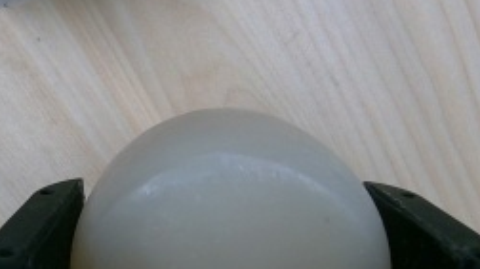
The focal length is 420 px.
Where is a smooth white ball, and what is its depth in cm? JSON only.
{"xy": [231, 250], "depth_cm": 7.5}
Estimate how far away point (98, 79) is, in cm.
18.3
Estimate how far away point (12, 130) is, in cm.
18.6
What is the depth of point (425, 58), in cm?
19.6
